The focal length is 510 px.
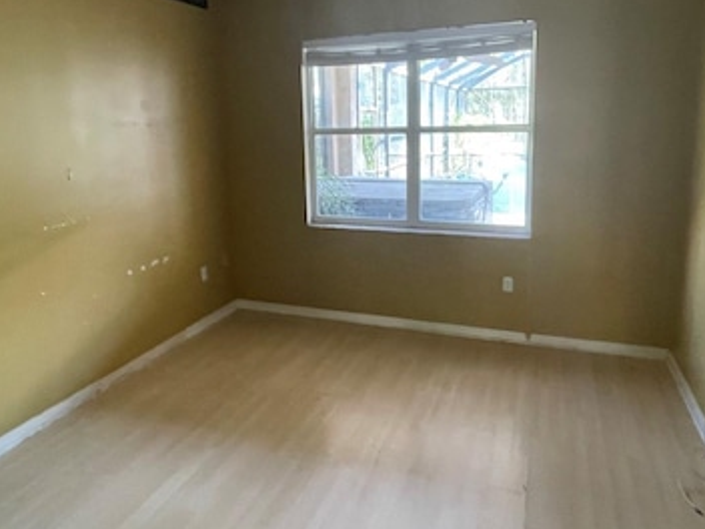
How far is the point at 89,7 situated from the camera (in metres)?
2.65

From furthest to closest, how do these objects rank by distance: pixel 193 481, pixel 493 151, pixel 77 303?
pixel 493 151
pixel 77 303
pixel 193 481

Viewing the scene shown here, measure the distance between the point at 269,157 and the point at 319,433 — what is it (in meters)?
2.14

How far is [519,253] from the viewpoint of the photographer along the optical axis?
337 cm

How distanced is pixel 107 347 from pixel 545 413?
8.11 feet

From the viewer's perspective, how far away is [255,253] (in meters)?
4.11

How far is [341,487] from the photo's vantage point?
87.1 inches

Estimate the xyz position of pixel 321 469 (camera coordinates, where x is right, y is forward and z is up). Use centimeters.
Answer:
(-14, 232, -87)

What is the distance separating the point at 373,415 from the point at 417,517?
0.72 metres

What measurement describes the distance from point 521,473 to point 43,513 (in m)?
1.95

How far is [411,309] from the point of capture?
3746 millimetres

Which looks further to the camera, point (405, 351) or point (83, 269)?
point (405, 351)

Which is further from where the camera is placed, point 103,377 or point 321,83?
point 321,83

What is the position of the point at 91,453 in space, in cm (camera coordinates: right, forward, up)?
(-122, 247, -86)

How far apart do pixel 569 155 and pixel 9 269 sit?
3135mm

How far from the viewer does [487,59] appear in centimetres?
322

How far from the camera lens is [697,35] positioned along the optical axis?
2.67m

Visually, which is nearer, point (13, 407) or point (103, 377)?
point (13, 407)

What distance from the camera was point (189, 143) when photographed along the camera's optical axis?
357cm

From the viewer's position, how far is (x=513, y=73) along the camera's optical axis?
3.18 metres

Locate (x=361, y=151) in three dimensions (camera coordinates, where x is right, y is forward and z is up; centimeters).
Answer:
(6, 372, 86)

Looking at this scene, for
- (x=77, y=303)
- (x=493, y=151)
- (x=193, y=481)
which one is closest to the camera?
(x=193, y=481)

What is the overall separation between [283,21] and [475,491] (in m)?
3.16
